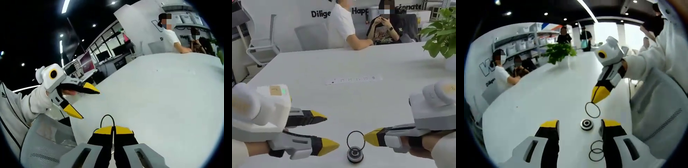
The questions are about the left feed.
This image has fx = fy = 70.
**Which object, the spot at (x=81, y=99) or the spot at (x=60, y=82), has more distance to the camera? Use a full sentence.**
Of the spot at (x=81, y=99) and the spot at (x=60, y=82), the one sitting further away is the spot at (x=81, y=99).

**Roughly how far is the spot at (x=152, y=48) from the spot at (x=144, y=42) in the actual scene? Give it in millimeters. Use a full sentence.**
The estimated distance from the spot at (x=144, y=42) to the spot at (x=152, y=48) is 1076 mm.

**In the actual world, the spot at (x=81, y=99) is how far from the spot at (x=93, y=101)? Give it in millimeters. Use a full sentence.**
The direct distance between the spot at (x=81, y=99) and the spot at (x=93, y=101) works out to 177 mm.

**How far away from the viewer does the spot at (x=104, y=33) sit? Give it in millimeters. Use a full sentence.**
The z-distance from the camera to the spot at (x=104, y=33) is 3391 mm.

**For this image, determine the depth of the spot at (x=130, y=30). Give it in millimeters. Use a full sentence.**
In this image, the depth of the spot at (x=130, y=30) is roughly 1926 mm.

**Which of these two is further from the camera: the spot at (x=152, y=48), the spot at (x=144, y=42)? Use a full sentence.**
Of the spot at (x=152, y=48) and the spot at (x=144, y=42), the camera is farther from the spot at (x=144, y=42).

**What is the depth value of the spot at (x=93, y=101)? Give it in millimeters. Use a full sentence.**
The spot at (x=93, y=101) appears at a camera distance of 452 mm.

